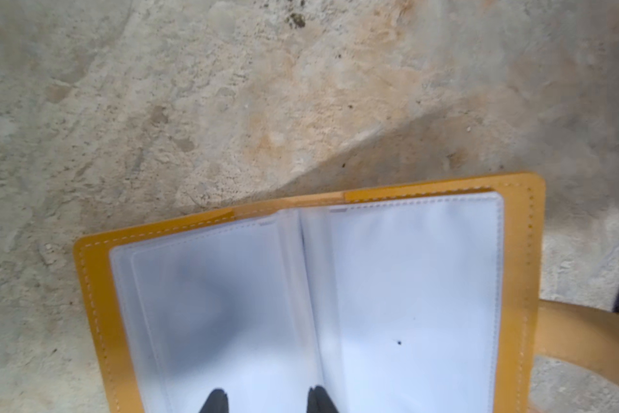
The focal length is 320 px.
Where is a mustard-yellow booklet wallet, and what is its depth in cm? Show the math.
Pixel: (367, 293)
Edges: (99, 357), (537, 306)
Apparent size = sqrt((537 - 99)^2 + (357 - 306)^2) = 441 px
True size: about 17.1 cm
Depth = focal length * true size / apparent size = 320 * 17.1 / 441 = 12.4 cm
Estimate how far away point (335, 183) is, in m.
0.125
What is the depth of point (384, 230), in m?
0.122
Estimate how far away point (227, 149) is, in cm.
11.8
